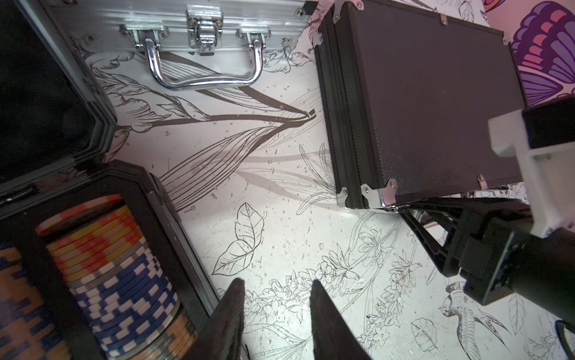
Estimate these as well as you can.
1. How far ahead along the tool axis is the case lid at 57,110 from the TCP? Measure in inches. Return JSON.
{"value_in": 2.3}
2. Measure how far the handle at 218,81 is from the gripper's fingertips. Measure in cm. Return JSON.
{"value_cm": 18.1}
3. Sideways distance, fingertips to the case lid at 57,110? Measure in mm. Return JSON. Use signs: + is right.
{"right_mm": -129}
